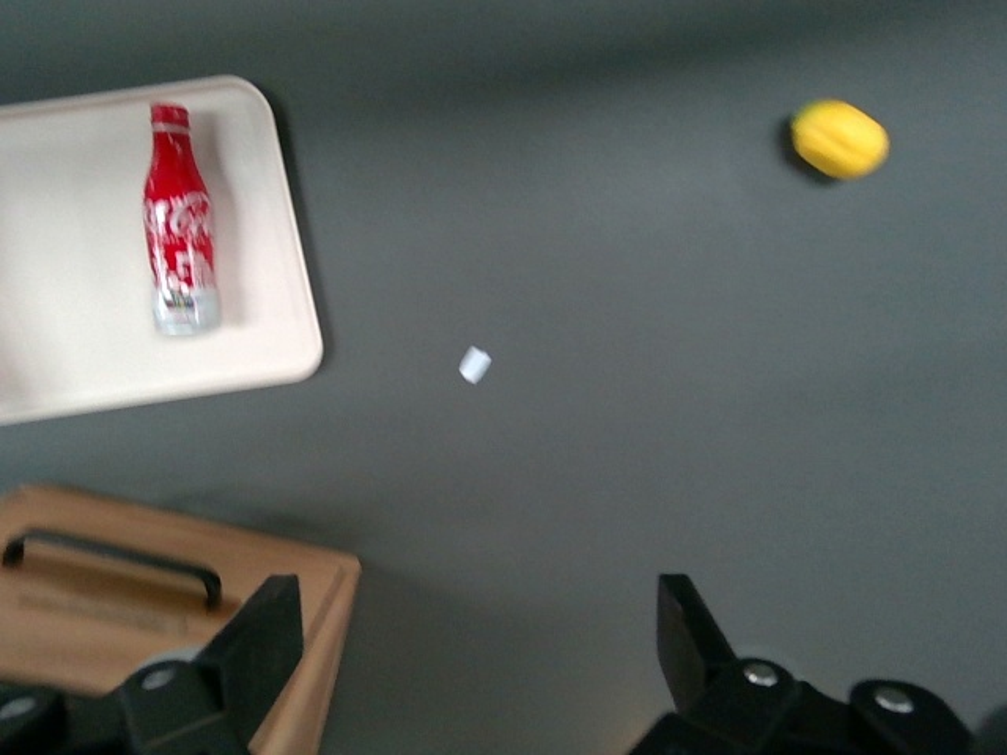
In the real world, the longest dimension of the bottle at <177, 200> is about 19.2 cm.
